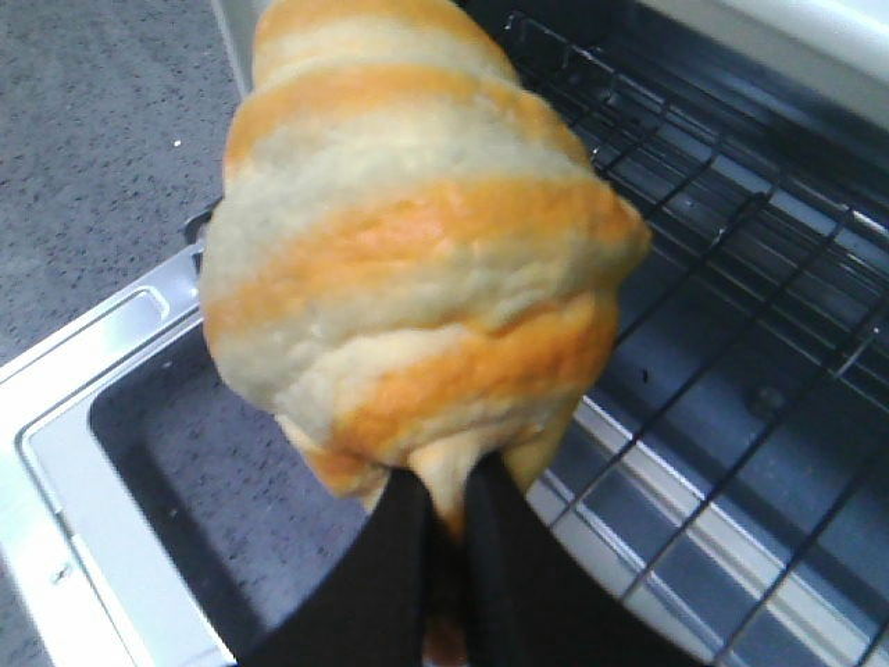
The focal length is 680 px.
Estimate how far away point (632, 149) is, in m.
0.31
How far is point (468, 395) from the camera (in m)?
0.10
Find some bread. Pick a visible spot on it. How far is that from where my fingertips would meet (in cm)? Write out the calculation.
Where the fingertips would meet: pixel (453, 503), depth ≈ 11.7 cm
Bread: pixel (421, 250), depth ≈ 9.9 cm
Ahead = object depth - fingertip depth = 9.9 - 11.7 = -1.8 cm
Right of the fingertips ≈ -0.5 cm
Down from the fingertips ≈ -4.2 cm
Distance = √(ahead² + right² + down²) = √((-1.8)² + (-0.5)² + (-4.2)²) = 4.6 cm
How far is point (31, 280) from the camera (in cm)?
31.9
